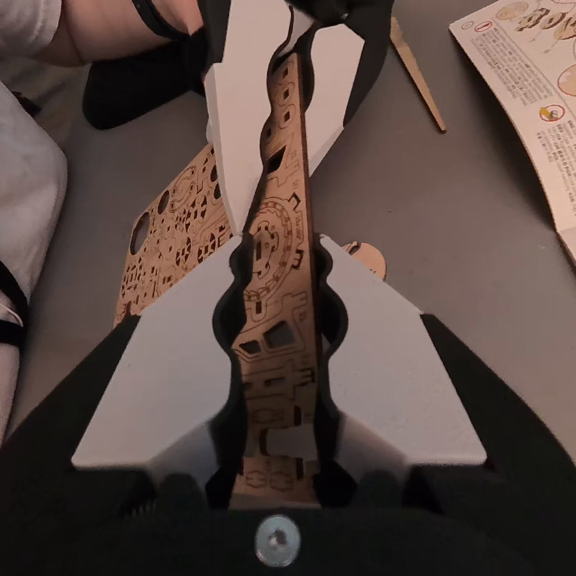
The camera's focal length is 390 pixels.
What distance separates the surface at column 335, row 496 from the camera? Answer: ~13.1 centimetres
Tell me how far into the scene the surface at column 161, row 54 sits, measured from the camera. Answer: ~32.2 centimetres
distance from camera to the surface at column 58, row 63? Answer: ~36.2 centimetres
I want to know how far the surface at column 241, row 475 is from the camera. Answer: ~13.9 centimetres
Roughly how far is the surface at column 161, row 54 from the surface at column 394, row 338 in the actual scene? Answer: ~34.2 centimetres
